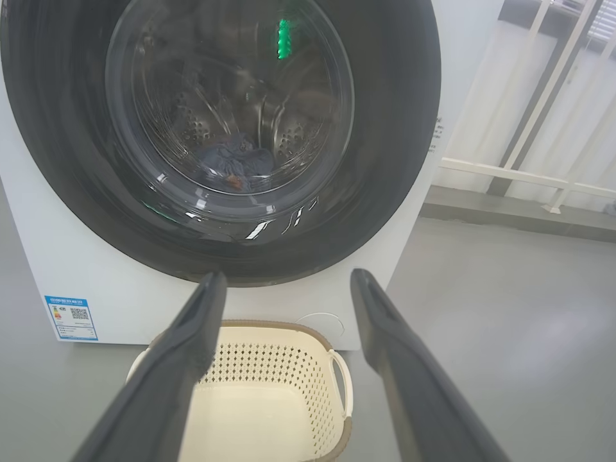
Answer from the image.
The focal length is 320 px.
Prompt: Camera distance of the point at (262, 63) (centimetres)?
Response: about 37.8 cm

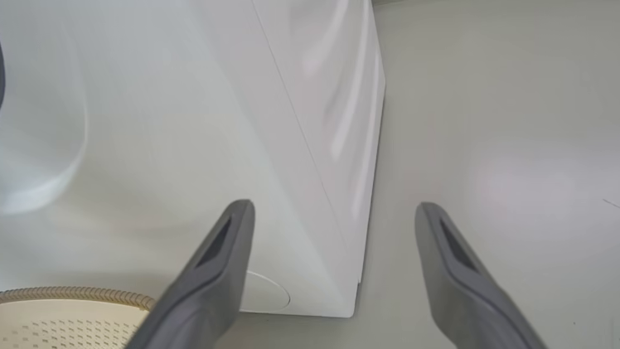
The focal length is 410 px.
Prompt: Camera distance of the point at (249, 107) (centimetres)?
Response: about 22.3 cm

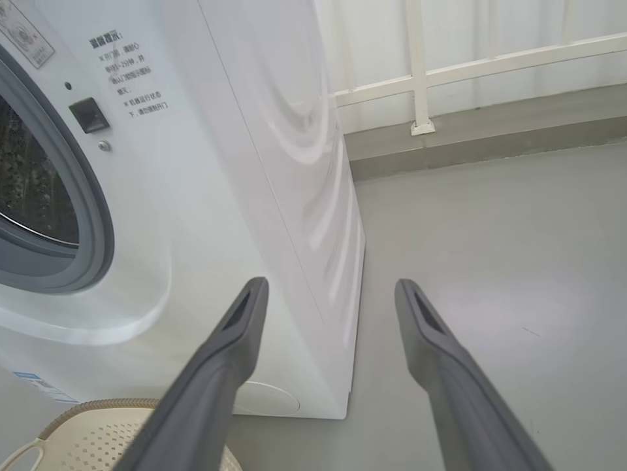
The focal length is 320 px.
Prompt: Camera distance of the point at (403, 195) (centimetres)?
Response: about 89.1 cm

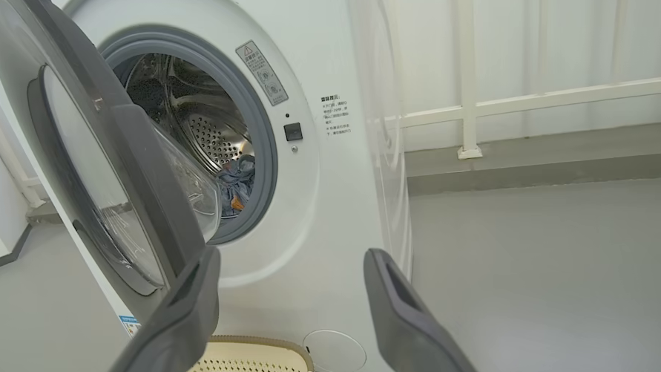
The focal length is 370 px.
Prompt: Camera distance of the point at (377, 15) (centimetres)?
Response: about 54.1 cm

